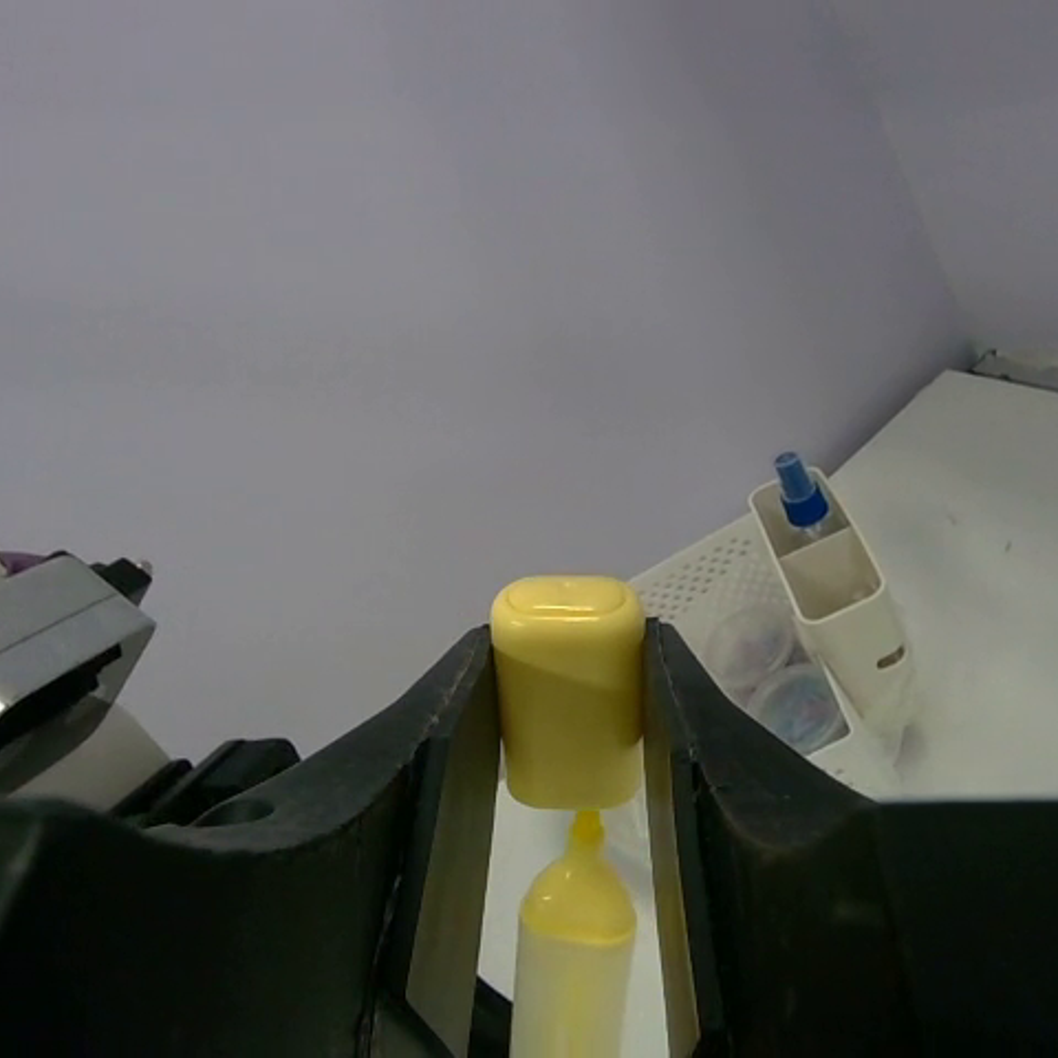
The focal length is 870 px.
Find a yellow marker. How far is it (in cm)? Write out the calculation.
Pixel: (578, 909)
Opposite edges: (521, 931), (633, 941)
Apparent span = √((633 − 521)² + (941 − 931)²) = 112 px
True span ≈ 2.2 cm
Distance = focal length × true span / apparent span = 870 × 2.2 / 112 = 17.1 cm
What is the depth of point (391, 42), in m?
0.509
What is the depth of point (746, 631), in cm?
56.0
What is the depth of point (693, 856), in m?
0.063
